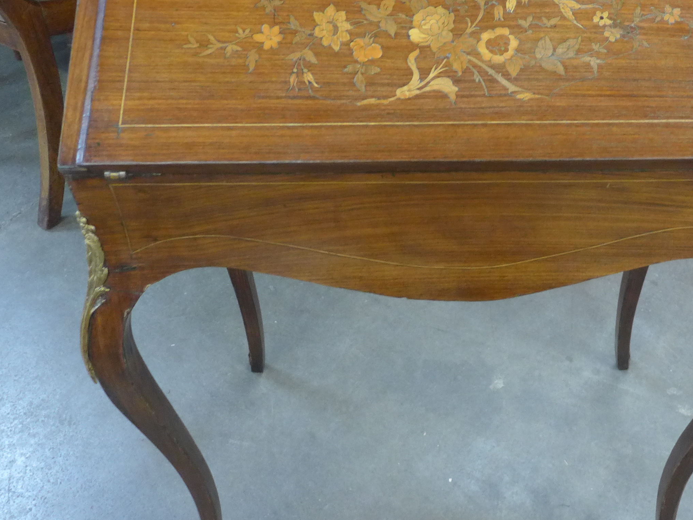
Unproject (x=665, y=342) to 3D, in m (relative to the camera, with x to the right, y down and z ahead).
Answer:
(0.72, 0.19, 1.69)

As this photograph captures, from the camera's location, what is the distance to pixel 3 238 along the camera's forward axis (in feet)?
6.93

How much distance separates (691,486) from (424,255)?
0.88 meters

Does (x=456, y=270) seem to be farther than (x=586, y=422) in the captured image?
No

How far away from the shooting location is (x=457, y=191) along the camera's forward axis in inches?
33.5

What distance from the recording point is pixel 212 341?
1831 millimetres

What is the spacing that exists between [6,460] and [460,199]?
119cm

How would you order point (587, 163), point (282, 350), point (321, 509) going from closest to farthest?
1. point (587, 163)
2. point (321, 509)
3. point (282, 350)

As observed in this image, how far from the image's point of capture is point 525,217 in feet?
2.85

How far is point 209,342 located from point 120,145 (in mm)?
1032

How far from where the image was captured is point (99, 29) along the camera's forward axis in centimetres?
89

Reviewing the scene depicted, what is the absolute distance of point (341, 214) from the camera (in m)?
0.88

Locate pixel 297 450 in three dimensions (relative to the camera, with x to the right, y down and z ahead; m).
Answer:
(-0.09, 0.37, 1.60)

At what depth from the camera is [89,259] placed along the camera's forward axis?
3.03 feet

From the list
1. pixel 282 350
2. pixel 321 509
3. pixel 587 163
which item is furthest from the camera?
pixel 282 350

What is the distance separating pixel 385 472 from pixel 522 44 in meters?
0.95

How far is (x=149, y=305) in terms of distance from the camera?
193 cm

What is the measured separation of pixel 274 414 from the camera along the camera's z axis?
5.46 ft

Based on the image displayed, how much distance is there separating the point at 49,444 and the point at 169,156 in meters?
1.03

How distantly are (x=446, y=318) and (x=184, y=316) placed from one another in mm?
609

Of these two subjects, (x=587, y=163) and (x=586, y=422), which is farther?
(x=586, y=422)

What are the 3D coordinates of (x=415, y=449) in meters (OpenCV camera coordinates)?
(0.14, 0.37, 1.56)
